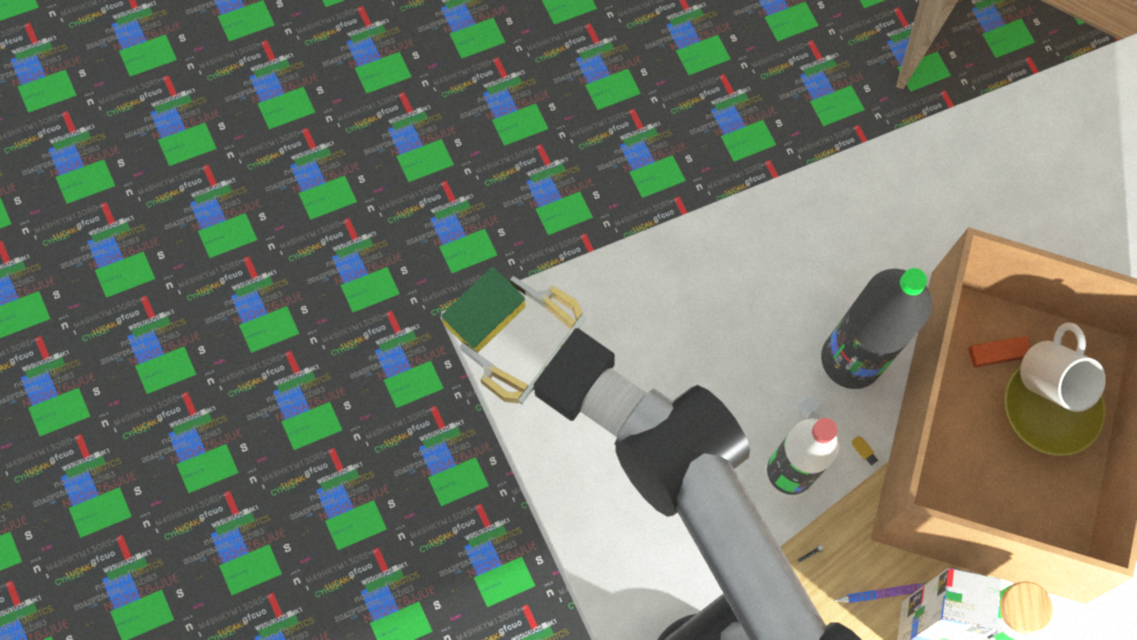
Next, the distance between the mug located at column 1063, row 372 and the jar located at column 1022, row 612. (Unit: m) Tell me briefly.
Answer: It's about 0.33 metres.
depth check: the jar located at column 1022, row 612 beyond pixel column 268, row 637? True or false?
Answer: False.
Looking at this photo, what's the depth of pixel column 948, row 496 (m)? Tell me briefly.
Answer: Depth: 2.69 metres.
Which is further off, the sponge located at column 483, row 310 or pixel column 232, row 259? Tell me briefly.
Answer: That's pixel column 232, row 259.
